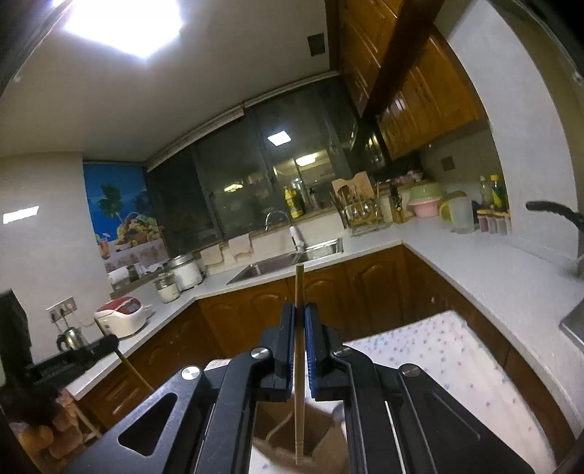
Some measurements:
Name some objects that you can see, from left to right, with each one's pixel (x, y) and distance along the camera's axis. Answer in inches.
1. yellow bottle: [296, 211], 68.3 in
2. stainless steel sink: [322, 249], 60.9 in
3. pink plastic basin: [428, 208], 51.4 in
4. spice jar: [482, 214], 28.2 in

